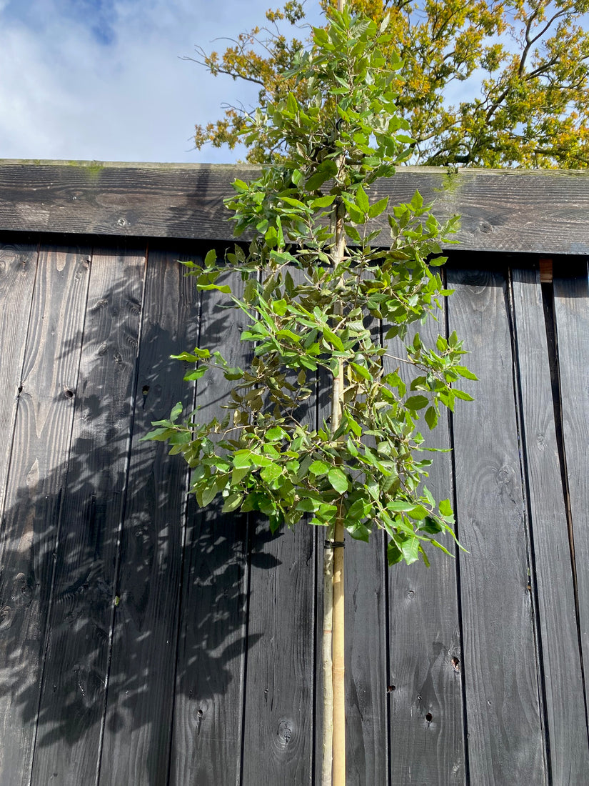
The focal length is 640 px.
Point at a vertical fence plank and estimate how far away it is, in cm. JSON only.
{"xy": [427, 634], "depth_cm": 147.8}
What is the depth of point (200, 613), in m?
1.50
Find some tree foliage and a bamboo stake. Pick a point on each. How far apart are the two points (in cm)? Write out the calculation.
Tree foliage: pixel (330, 314), depth ~ 126.1 cm
Bamboo stake: pixel (338, 599), depth ~ 122.7 cm
Difference in the image plane ~ 54.9 cm
Depth difference = 126.1 - 122.7 = 3.4 cm
Distance = sqrt(difference in the image plane**2 + depth difference**2) = sqrt(54.9**2 + 3.4**2) = 55.0 cm
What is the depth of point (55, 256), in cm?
174.8
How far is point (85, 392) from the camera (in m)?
1.65
